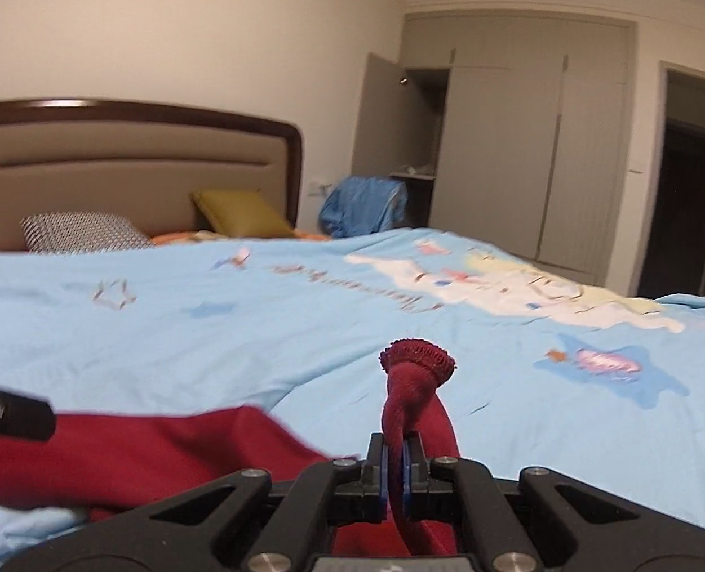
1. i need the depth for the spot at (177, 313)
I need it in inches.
The spot at (177, 313) sits about 23.4 inches away.
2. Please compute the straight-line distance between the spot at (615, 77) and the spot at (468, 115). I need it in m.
My estimate is 1.085 meters.
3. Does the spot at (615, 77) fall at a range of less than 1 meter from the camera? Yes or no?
No
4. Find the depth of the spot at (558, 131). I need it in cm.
The depth is 235.9 centimeters.
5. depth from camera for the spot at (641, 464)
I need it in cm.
About 30.3 centimeters.
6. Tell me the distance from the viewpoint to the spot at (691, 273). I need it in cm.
Roughly 304.3 centimeters from the viewpoint.
